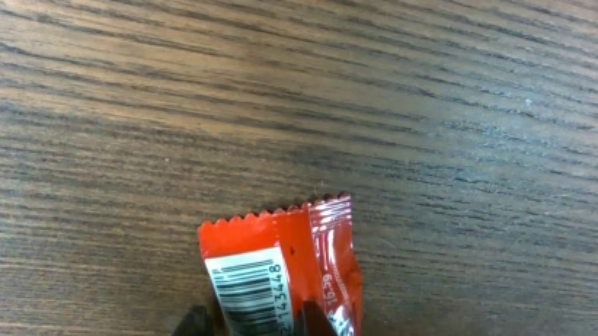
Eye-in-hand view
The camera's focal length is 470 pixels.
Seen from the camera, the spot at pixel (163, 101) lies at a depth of 8.8 centimetres.
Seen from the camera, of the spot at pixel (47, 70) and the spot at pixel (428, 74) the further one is the spot at pixel (428, 74).
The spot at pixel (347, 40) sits 9.4 centimetres from the camera.
